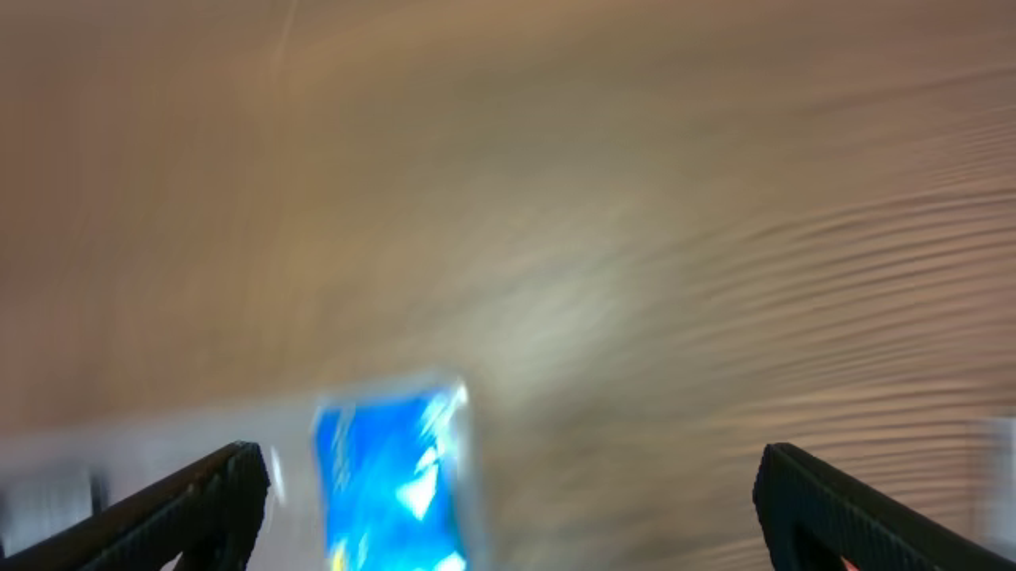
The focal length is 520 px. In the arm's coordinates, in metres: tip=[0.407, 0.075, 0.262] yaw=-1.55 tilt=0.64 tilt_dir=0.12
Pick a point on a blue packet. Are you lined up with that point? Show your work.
Blue packet: at (386, 441)
Spot straight below the gripper: (534, 415)
Error right in the image ~ -0.092 m
Error up in the image ~ -0.015 m
Image right, in the arm's axes = (cos(yaw), sin(yaw)) = (cos(-1.55), sin(-1.55)) = (0.021, -1.000)
Image up, in the arm's axes = (-sin(yaw), cos(yaw)) = (1.000, 0.021)
Move = error right * image right + error up * image up = -0.092 * (0.021, -1.000) + (-0.015) * (1.000, 0.021) = (-0.017, 0.092) m
Target = tip + move = (0.407, 0.075) + (-0.017, 0.092) = (0.390, 0.167) m
Distance to move = sqrt((-0.017)**2 + 0.092**2) = 0.094 m
Lined up (within 0.02 m)? 0.094 >= 0.02, so no
